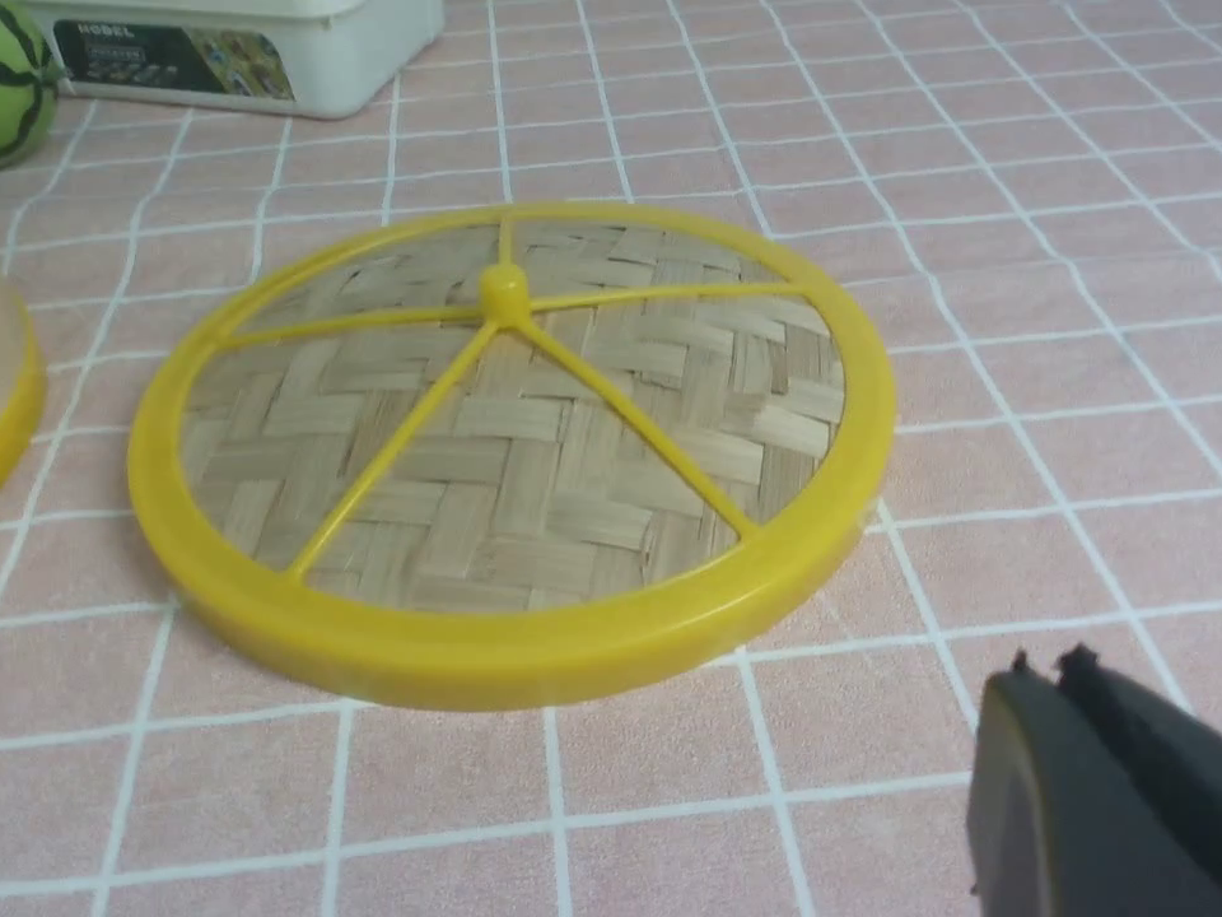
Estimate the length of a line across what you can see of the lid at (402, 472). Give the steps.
Actual span: about 21.4 cm
Edges: (136, 509), (895, 405)
Apparent span = sqrt((895 - 136)^2 + (509 - 405)^2) = 766 px
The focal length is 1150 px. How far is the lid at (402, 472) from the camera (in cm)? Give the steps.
Distance from the camera = focal length * actual span / apparent span = 1150 * 21.4 / 766 = 32.1 cm
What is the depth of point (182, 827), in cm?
26.8
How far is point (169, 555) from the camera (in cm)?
30.4
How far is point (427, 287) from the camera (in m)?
0.380
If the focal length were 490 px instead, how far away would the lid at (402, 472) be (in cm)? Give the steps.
Distance from the camera = focal length * actual span / apparent span = 490 * 21.4 / 766 = 13.7 cm
